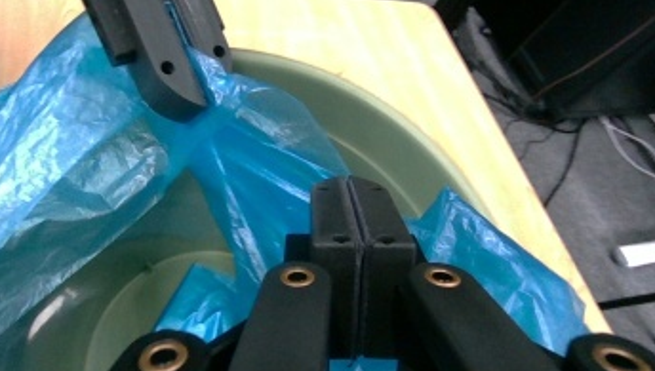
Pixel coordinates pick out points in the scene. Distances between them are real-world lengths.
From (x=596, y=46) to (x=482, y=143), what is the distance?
1.094 m

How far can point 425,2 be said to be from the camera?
1557mm

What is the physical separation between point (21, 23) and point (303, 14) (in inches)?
12.09

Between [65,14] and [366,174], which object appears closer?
[366,174]

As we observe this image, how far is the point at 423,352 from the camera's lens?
0.218 feet

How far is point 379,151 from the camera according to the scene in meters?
0.210

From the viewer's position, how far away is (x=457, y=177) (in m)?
0.193

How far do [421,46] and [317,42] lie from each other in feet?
0.516

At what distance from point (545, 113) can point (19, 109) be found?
5.807 feet

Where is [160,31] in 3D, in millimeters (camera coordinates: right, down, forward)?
(-55, -51, 133)

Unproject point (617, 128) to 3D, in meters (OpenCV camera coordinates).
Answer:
(1.206, -0.237, 1.791)

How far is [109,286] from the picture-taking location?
0.277 metres

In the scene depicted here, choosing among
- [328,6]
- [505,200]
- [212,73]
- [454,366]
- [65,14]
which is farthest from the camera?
[328,6]

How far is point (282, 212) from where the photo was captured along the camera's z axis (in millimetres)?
135

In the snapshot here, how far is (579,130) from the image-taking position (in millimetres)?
1701

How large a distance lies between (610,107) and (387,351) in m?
1.924

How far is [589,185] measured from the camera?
1.553 meters

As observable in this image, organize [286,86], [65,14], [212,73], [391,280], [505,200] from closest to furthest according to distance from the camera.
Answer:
1. [391,280]
2. [212,73]
3. [286,86]
4. [65,14]
5. [505,200]

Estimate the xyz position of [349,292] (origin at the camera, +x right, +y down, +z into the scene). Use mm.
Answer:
(4, 20, 79)

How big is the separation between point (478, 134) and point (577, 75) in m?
1.115

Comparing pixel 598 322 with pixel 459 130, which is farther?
pixel 459 130

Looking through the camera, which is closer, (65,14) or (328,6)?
(65,14)

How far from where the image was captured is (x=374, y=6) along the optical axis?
1.923ft
